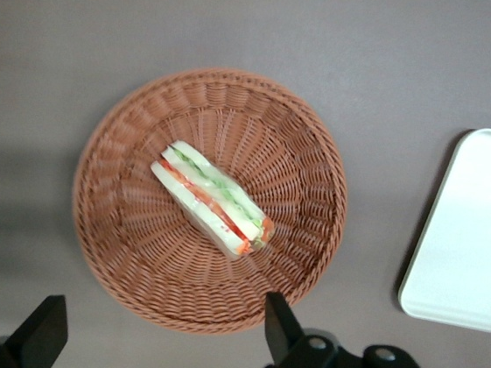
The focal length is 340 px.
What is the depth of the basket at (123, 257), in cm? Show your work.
Actual size: about 29.0 cm
Edge pixels: (73, 201), (346, 201)
Size in the image = 346 - 73 = 273 px
Depth = focal length * actual size / size in the image = 340 * 29.0 / 273 = 36.1 cm
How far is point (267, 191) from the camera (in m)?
0.404
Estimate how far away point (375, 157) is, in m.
0.425
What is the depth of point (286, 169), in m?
0.402
